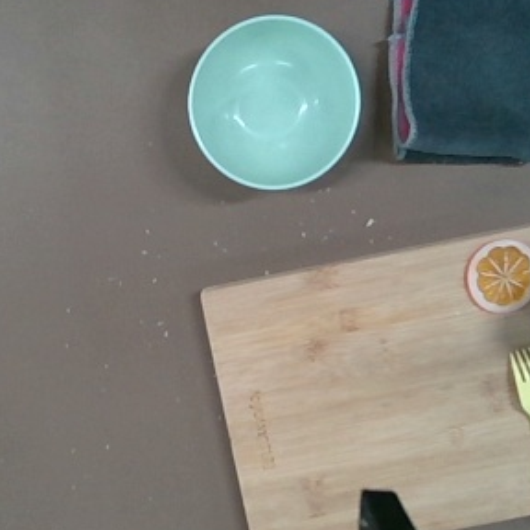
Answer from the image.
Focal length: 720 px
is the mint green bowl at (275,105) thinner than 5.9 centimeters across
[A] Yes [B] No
B
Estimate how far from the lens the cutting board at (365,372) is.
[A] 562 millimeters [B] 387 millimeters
A
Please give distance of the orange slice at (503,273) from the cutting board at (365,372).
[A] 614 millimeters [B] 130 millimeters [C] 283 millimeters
B
